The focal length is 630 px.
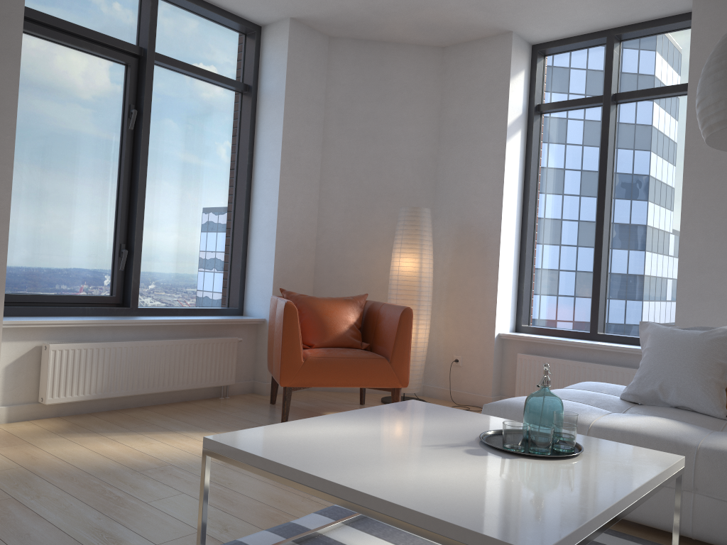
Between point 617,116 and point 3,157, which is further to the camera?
point 617,116

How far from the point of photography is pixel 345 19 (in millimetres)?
4967

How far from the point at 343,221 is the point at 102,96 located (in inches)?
81.2

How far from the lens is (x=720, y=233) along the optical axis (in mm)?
3975

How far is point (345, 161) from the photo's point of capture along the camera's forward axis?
5341mm

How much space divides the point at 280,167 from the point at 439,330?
1878 millimetres

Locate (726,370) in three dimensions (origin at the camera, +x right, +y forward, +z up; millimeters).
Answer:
(1697, 2943, -460)

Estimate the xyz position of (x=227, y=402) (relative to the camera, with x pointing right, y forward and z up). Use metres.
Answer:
(-0.99, 4.59, -0.95)

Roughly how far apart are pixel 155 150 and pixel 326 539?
11.0 ft

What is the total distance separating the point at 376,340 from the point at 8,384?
89.8 inches

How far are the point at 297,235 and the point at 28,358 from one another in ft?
7.17

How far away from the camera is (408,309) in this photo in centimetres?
417

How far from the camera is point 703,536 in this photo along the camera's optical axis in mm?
2338

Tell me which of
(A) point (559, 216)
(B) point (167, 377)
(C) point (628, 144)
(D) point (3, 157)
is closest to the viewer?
(D) point (3, 157)

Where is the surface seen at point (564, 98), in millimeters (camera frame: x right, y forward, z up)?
(1650, 5180, 1428)

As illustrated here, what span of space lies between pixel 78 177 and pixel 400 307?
2.33 metres

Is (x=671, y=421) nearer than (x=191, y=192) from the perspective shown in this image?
Yes

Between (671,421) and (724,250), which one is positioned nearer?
(671,421)

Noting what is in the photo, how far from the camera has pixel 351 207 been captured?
5.34 meters

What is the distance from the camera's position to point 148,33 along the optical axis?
4.45 m

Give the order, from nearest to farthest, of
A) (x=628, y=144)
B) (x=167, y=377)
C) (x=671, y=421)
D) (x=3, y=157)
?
(x=671, y=421)
(x=3, y=157)
(x=167, y=377)
(x=628, y=144)

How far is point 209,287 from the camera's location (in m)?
5.07

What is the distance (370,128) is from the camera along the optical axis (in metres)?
5.36
